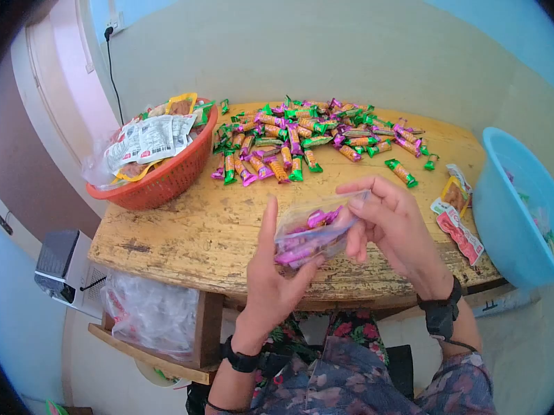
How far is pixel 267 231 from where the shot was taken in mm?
242

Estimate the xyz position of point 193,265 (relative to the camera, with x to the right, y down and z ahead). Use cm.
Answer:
(-14.8, 10.2, 34.7)

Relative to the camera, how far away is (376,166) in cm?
46.8

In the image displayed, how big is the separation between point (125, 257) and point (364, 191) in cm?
46.9

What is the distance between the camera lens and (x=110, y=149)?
0.38m

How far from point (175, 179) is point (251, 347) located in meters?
0.33

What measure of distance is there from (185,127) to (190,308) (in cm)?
38.0

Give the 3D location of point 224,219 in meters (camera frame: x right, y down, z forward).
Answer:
(-0.101, 0.023, 0.403)

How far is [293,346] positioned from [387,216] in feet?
1.47

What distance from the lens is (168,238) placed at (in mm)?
387

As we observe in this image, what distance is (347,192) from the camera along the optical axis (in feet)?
0.77

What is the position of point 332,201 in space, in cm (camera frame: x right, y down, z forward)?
(6.4, -0.7, 23.9)

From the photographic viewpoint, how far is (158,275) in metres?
0.34

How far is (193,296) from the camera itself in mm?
390

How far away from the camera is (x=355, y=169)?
1.522 ft

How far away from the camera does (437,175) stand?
45.2 cm

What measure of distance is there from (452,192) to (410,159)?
14.8cm
